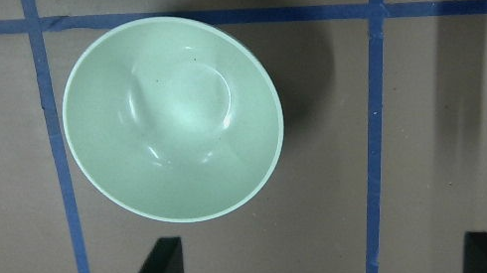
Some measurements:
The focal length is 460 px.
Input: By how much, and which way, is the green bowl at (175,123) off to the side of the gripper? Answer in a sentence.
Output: Taken left-right from the claw, the green bowl is located 93 millimetres to the left.
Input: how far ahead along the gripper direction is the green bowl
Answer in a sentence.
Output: The forward offset of the green bowl from the gripper's fingertips along the tool axis is 170 millimetres.
